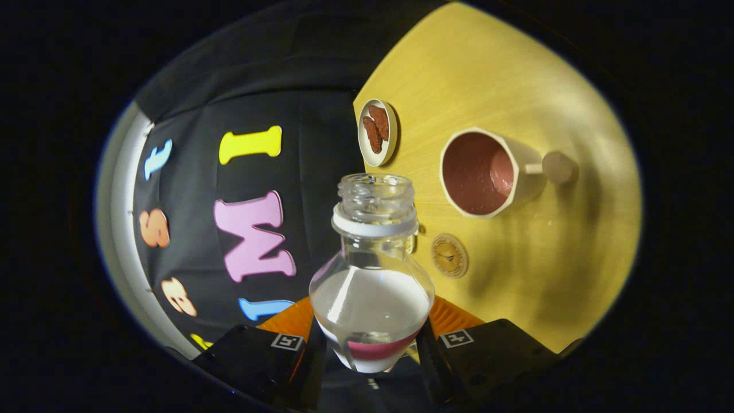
| the faceted cup at (487,171) or the point at (308,241) in front | faceted cup at (487,171) |
| nearer item, the point at (218,211) vs the point at (476,332) | point at (476,332) |
| range to the point at (285,187) (mm) | 660 |
| the point at (222,202) depth estimate (mm) | 578 |
| distance camera to the point at (242,245) (mm) | 584 |
| distance camera to the point at (229,287) (mm) | 536 |
| estimated 3D distance, the point at (222,202) to the faceted cup at (487,171) (mm) | 827 |
